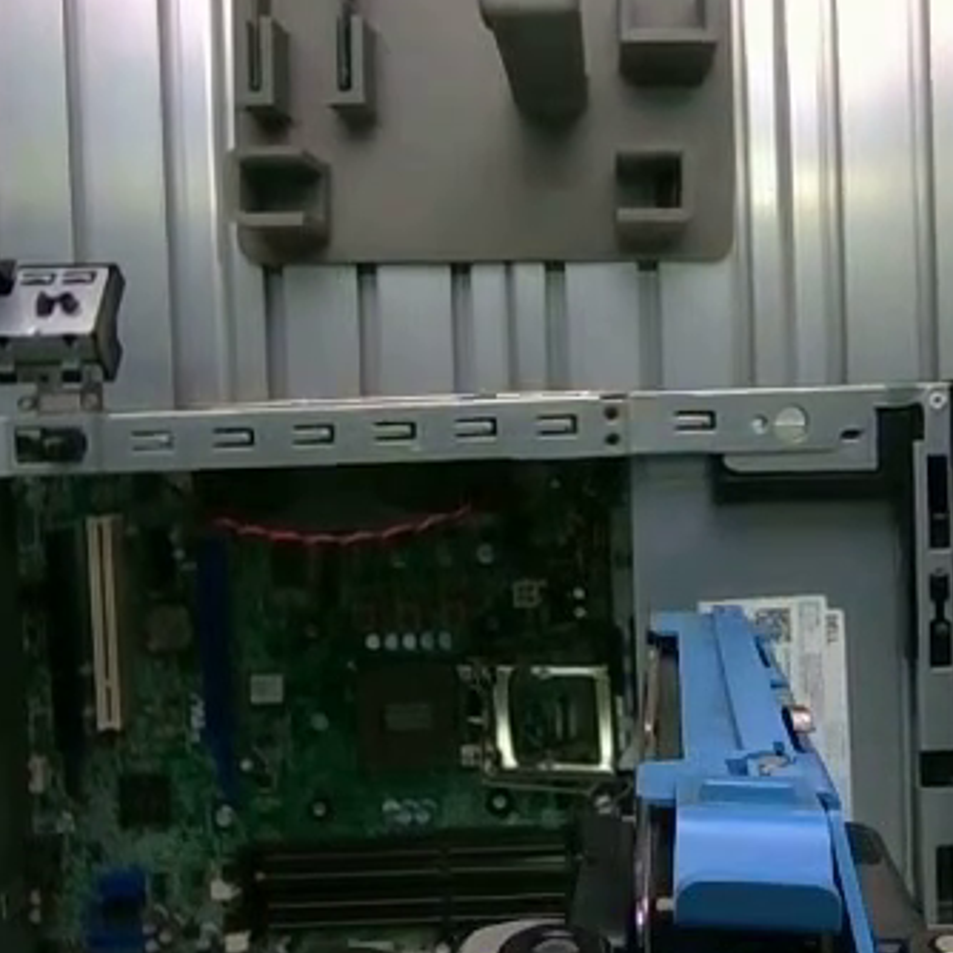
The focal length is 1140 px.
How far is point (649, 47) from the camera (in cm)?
43.8
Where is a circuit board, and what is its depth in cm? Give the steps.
Location: (329, 706)
Opposite edges: (31, 759), (618, 740)
Size in the image = √((618 - 31)² + (759 - 740)²) = 587 px
Physical size ≈ 24.1 cm
Depth = focal length × physical size / size in the image = 1140 × 24.1 / 587 = 46.8 cm
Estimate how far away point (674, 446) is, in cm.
30.9
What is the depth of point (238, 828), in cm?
46.3
